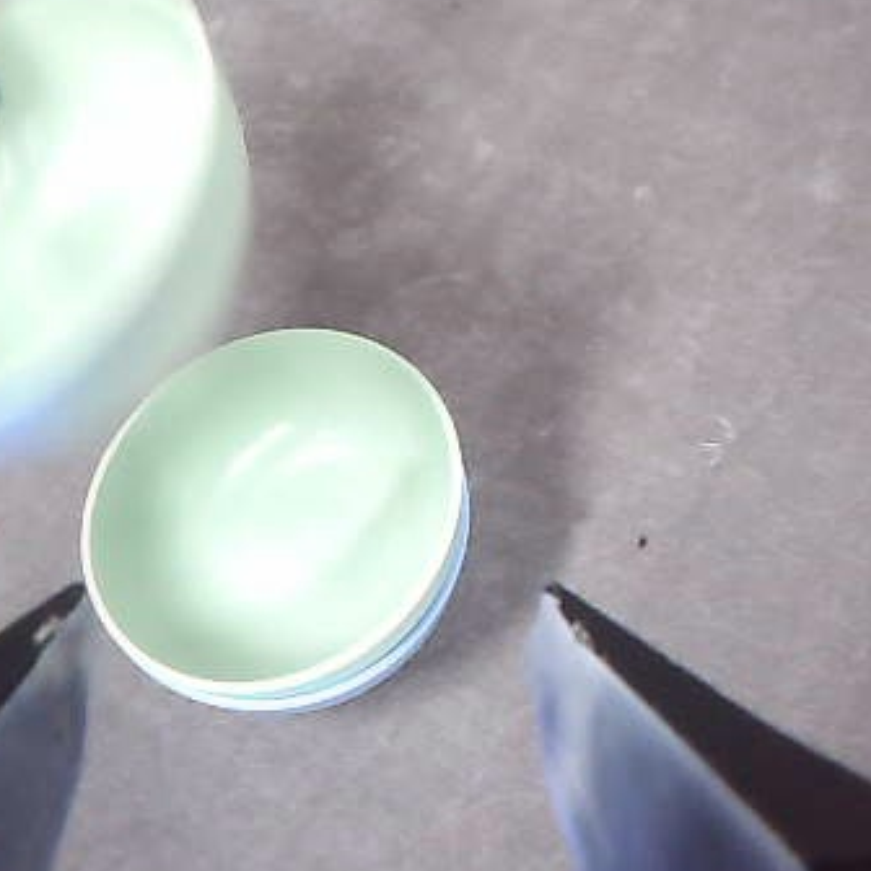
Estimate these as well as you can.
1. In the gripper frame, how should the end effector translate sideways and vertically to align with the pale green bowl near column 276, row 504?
1.5cm to the left / 13.0cm down
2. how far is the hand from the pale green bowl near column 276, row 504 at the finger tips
Approx. 31.4cm
